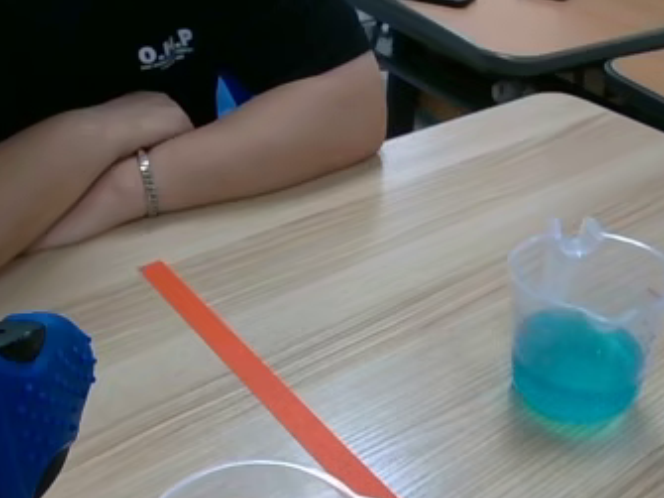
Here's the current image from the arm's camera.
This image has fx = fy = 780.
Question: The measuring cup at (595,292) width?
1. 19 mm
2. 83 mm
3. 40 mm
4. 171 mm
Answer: 2

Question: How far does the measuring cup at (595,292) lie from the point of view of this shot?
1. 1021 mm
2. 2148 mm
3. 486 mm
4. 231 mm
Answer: 3

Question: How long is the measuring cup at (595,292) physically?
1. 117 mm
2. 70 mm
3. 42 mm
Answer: 1

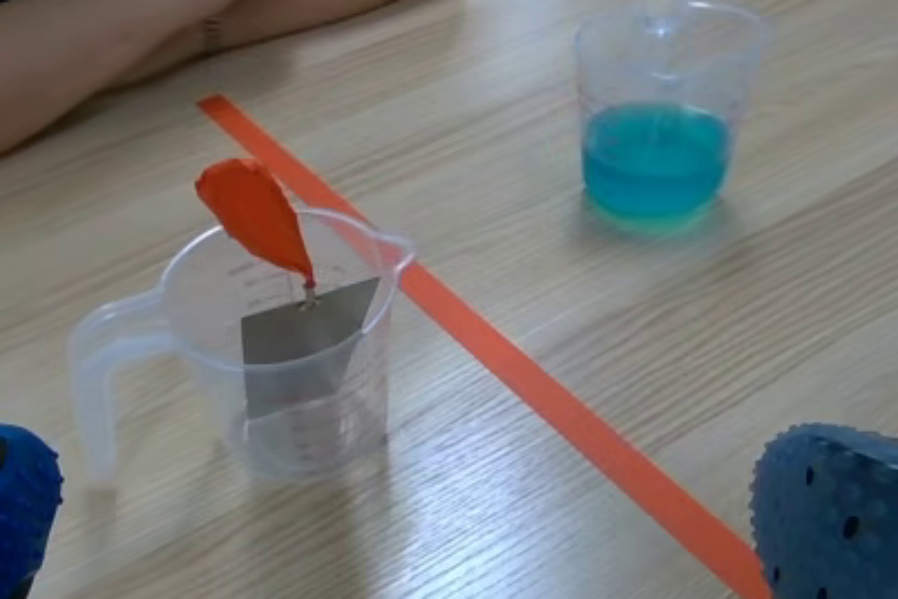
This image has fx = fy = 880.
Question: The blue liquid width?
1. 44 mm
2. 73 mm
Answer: 2

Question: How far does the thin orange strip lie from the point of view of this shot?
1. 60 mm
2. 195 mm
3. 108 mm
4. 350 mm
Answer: 4

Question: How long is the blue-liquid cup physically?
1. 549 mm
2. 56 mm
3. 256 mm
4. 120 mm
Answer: 4

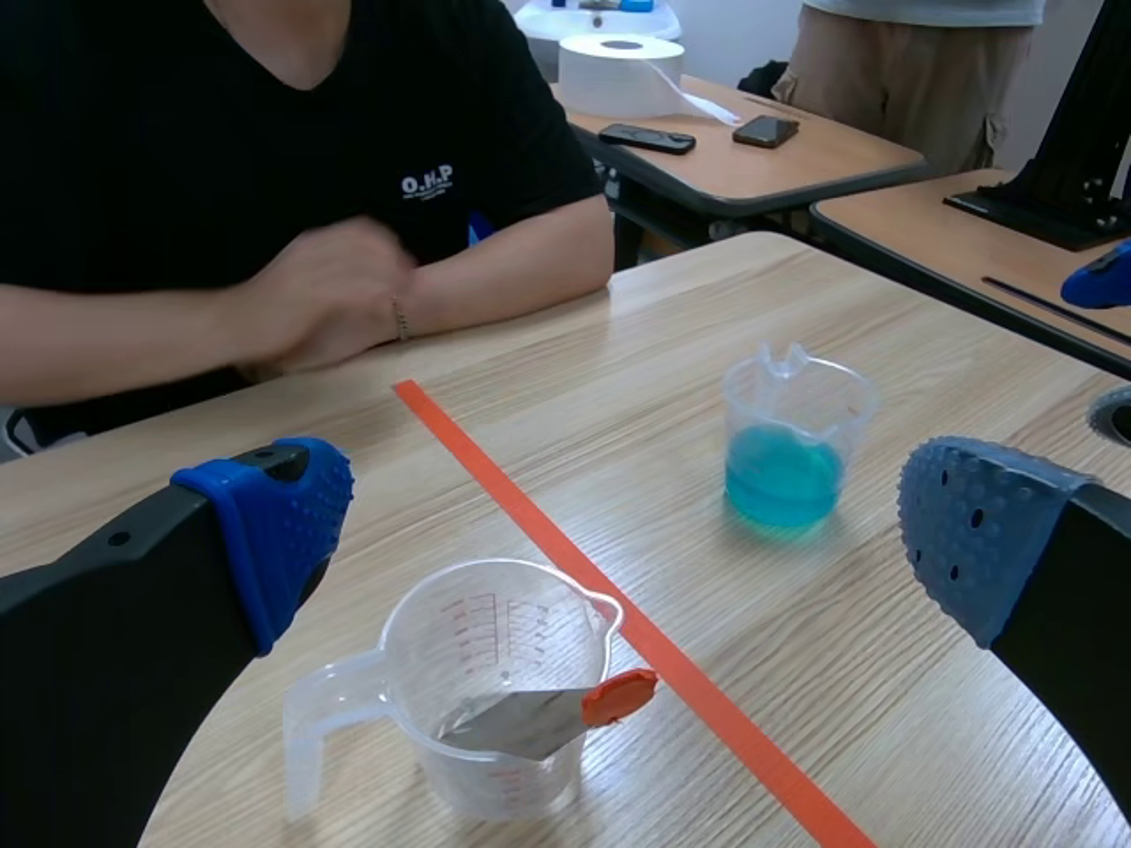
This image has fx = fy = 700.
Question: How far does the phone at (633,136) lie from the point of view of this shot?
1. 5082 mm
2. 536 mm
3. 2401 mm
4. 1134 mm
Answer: 4

